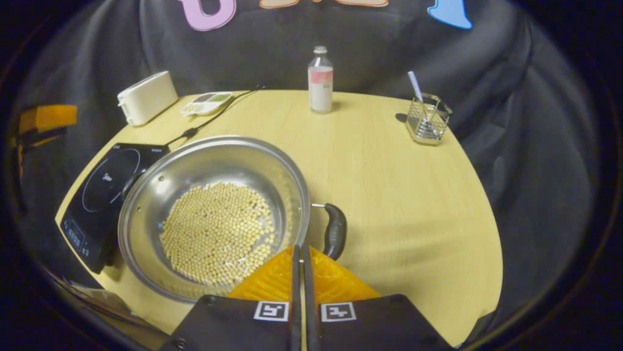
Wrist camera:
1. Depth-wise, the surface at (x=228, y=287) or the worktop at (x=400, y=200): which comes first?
The surface at (x=228, y=287)
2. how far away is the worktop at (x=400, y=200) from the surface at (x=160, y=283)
14.2 inches
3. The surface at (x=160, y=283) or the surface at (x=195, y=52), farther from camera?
The surface at (x=195, y=52)
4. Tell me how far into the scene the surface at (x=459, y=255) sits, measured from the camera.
8.6 inches
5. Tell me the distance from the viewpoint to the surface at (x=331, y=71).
16.2 inches
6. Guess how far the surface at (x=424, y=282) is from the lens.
7.9 inches
